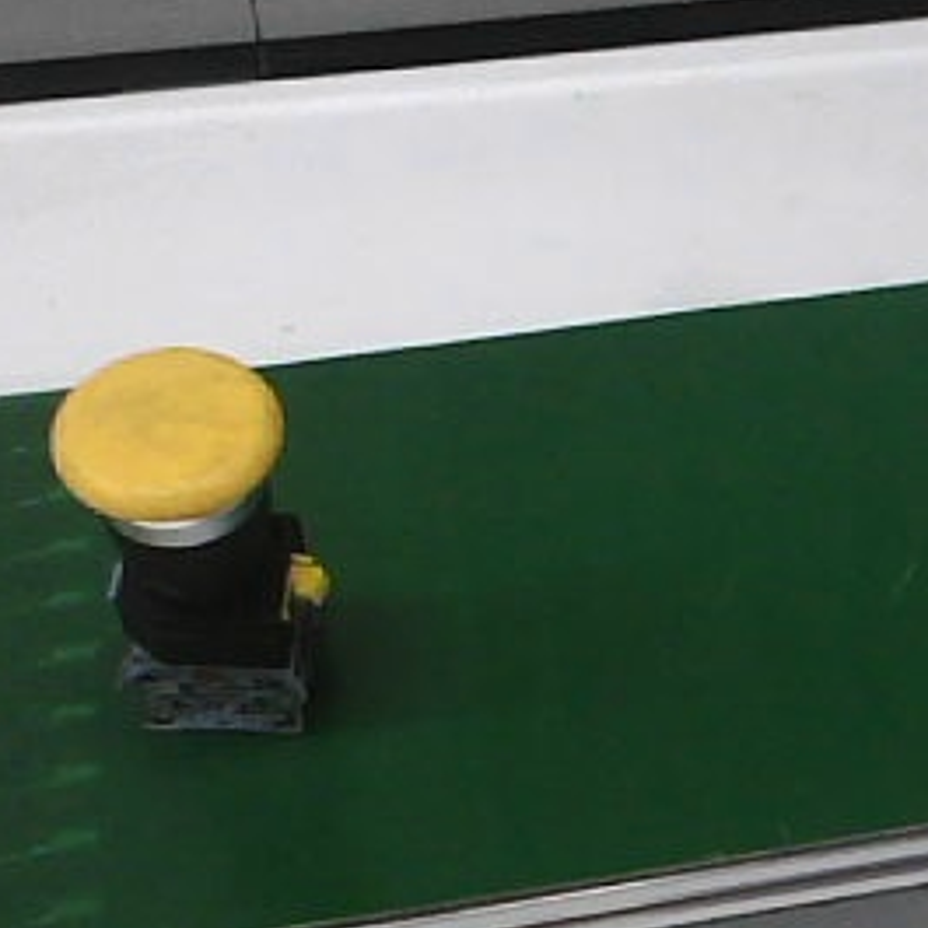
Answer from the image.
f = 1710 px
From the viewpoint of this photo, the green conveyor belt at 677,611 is 36 cm away.
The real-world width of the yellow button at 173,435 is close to 4 cm.
